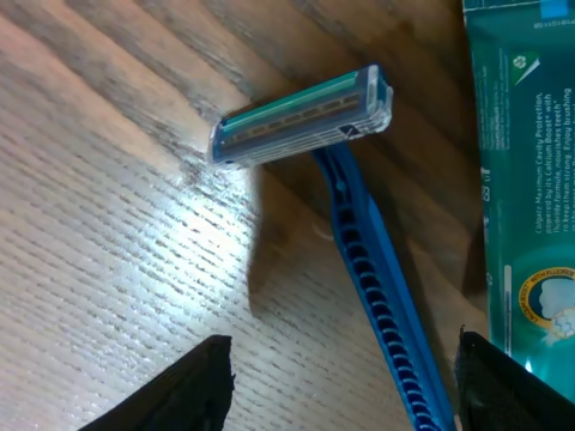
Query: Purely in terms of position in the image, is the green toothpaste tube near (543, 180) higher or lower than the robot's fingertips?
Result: higher
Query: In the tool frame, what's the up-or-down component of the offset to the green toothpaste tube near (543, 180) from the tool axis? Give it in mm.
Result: up: 43
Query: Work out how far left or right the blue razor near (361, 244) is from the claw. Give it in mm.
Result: right: 7
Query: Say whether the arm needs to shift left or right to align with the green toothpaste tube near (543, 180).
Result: right
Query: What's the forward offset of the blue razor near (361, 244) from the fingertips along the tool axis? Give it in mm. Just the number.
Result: 10
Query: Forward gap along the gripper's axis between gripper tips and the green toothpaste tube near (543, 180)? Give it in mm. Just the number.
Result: 6
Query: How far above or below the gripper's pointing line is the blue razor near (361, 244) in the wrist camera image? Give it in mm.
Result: up: 25
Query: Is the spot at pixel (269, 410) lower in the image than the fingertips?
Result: yes
